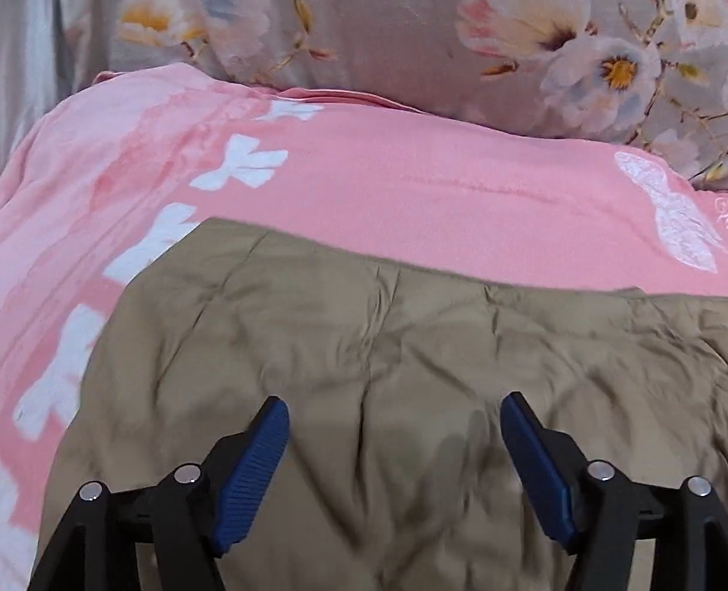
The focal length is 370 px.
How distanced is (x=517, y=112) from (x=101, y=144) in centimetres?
59.2

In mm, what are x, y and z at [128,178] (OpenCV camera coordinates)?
(-281, -138, 357)

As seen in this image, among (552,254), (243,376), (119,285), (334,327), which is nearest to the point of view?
(243,376)

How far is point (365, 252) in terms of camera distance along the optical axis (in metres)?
0.303

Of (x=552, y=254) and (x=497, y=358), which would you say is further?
(x=552, y=254)

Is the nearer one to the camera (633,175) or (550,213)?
(550,213)

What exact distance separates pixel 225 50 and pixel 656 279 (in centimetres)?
68.0

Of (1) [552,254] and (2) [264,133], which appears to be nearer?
(1) [552,254]

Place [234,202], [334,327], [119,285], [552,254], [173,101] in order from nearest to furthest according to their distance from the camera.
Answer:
[334,327]
[119,285]
[552,254]
[234,202]
[173,101]

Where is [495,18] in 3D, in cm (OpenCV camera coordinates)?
(16.1, -36.0, 35.4)

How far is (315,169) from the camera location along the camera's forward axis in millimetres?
394

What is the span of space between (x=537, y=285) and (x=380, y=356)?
19.0 cm

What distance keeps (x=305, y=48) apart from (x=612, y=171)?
1.644 ft

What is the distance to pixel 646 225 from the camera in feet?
1.162

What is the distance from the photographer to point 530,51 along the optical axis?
382mm

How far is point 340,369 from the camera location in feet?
0.514

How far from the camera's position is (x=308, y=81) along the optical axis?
0.516 m

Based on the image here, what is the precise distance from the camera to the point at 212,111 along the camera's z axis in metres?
0.442

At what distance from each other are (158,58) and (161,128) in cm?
23.4

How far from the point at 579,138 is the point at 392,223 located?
1.413ft

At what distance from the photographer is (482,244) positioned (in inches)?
12.60

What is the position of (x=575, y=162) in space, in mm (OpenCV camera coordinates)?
(297, -191, 436)

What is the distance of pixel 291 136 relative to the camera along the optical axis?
43.0cm
